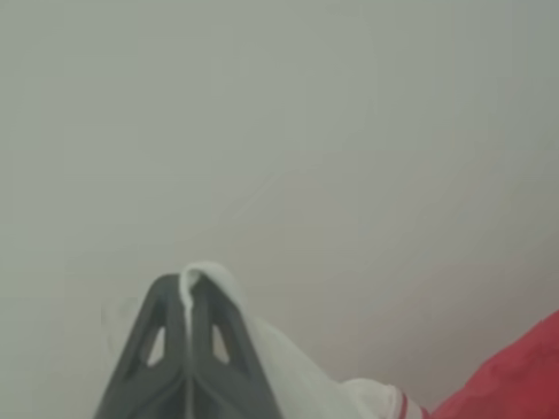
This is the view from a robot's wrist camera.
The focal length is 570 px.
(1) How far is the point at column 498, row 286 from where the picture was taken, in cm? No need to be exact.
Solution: 40 centimetres
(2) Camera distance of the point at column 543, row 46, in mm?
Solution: 375 millimetres
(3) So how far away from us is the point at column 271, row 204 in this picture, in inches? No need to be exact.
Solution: 13 inches
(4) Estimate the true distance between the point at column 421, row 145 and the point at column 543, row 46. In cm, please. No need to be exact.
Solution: 10 centimetres
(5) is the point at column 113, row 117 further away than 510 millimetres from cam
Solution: No
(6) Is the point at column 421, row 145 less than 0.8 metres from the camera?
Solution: Yes
